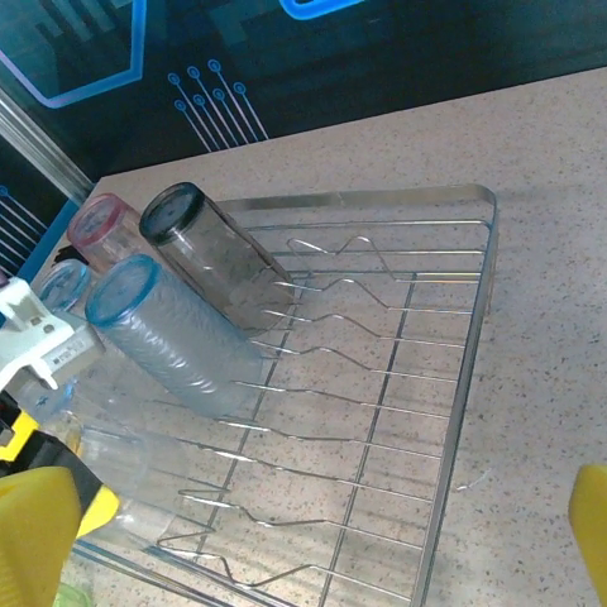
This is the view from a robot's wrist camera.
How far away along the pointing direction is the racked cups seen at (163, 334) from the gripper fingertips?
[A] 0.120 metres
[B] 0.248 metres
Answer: B
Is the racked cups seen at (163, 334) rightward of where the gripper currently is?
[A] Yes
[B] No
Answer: B
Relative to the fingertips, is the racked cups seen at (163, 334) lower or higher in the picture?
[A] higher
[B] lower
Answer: A
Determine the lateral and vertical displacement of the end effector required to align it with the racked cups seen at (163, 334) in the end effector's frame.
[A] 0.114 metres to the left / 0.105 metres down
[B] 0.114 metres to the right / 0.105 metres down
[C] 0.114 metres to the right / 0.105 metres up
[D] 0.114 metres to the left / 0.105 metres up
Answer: A
